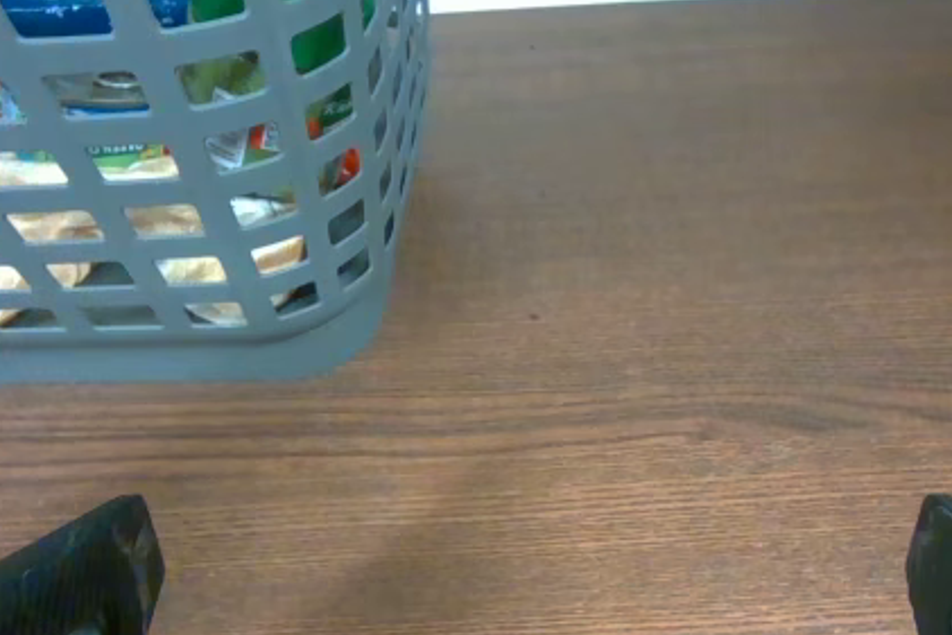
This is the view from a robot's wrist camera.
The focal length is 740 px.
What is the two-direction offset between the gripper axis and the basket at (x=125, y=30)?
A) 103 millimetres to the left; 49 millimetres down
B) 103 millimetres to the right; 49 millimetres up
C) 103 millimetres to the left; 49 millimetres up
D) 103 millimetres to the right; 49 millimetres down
C
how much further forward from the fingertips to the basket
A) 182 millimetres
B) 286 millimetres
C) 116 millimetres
C
